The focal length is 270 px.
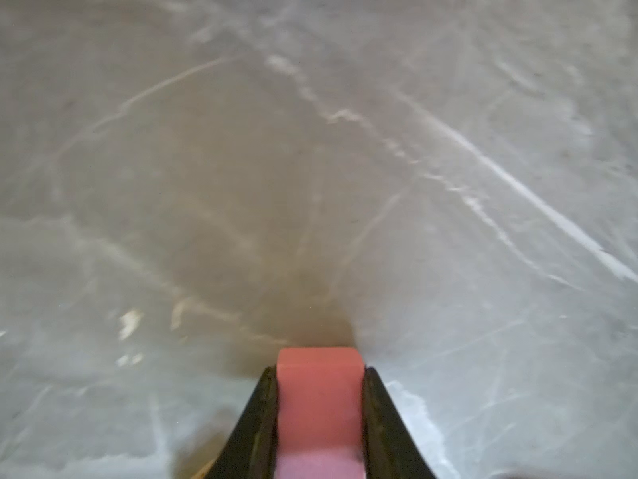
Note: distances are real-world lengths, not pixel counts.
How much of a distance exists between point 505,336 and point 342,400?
7.3 cm

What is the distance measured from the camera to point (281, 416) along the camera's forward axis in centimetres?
8.2

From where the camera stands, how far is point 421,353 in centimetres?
10.6

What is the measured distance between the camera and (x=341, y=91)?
10.0 cm

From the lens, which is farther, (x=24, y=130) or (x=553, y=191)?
(x=553, y=191)

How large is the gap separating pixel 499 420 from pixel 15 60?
218 mm

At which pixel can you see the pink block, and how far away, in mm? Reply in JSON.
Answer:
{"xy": [319, 398], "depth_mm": 83}

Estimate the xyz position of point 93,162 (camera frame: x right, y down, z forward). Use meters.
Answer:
(-0.079, -0.025, 0.092)

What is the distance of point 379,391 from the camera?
0.266 ft

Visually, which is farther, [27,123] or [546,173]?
[546,173]

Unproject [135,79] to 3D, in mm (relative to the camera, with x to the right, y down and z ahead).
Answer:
(-65, -53, 92)

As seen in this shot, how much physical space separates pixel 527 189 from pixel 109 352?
6.64 inches

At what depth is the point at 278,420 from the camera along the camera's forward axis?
8.2 centimetres

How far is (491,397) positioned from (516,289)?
0.042 metres

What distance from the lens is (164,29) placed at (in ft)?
0.303

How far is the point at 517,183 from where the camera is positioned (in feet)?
0.356

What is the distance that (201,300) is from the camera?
0.317 ft
